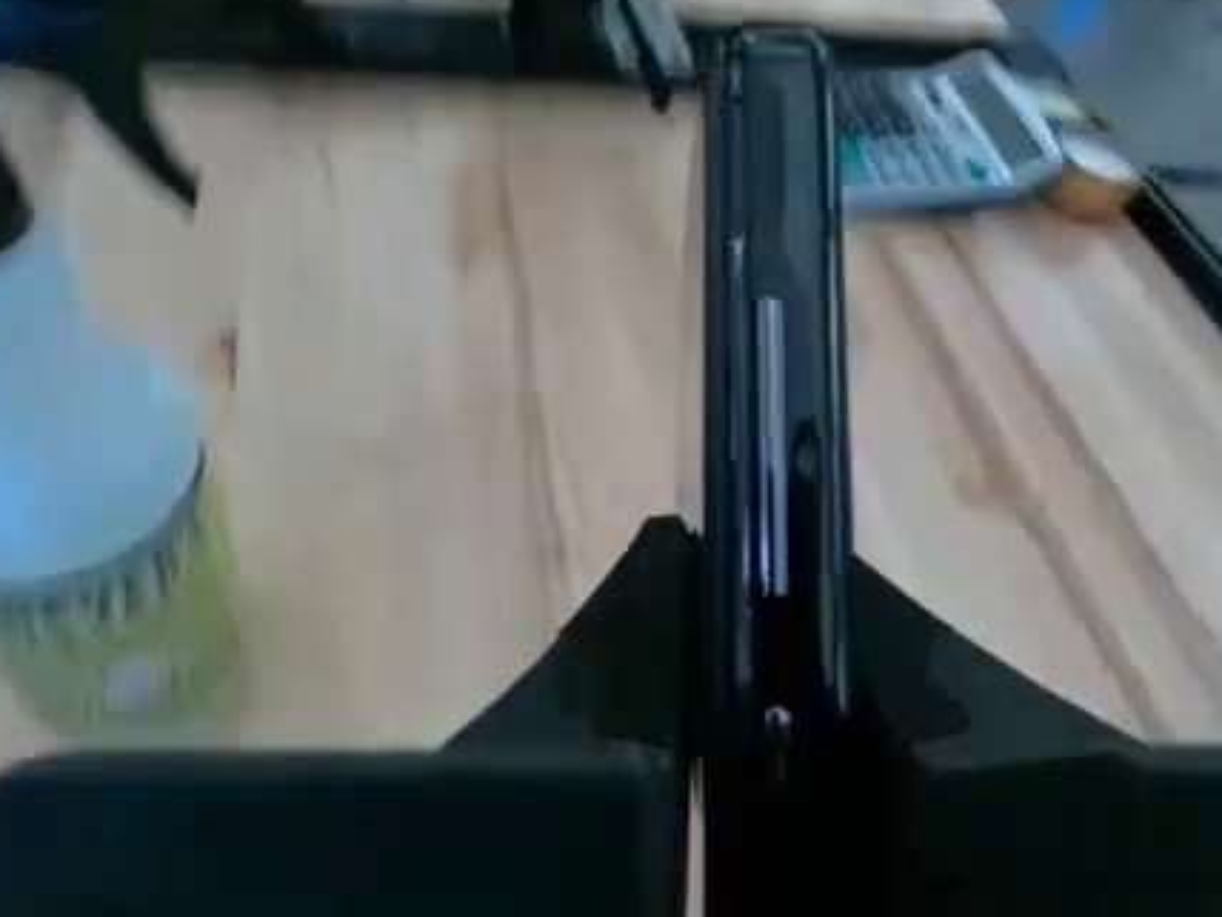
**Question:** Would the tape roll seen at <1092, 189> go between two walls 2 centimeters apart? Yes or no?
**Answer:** No

